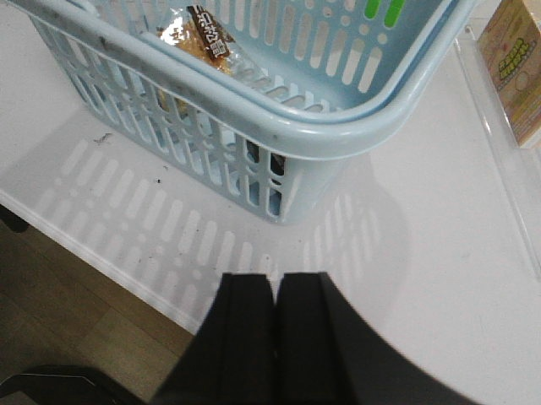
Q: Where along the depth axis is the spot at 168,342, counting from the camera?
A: Looks like 103.7 cm.
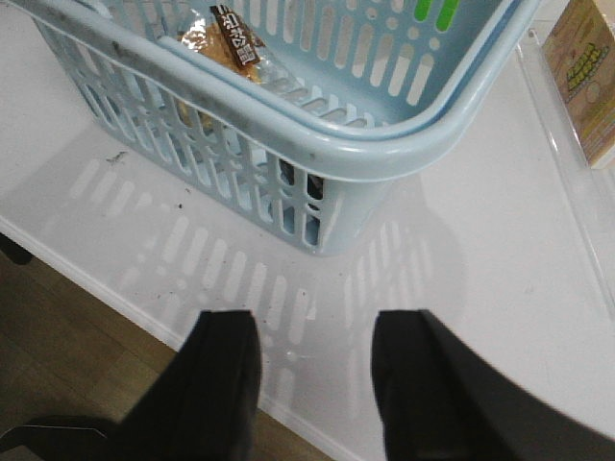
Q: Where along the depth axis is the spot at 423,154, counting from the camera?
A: Looks like 20.7 cm.
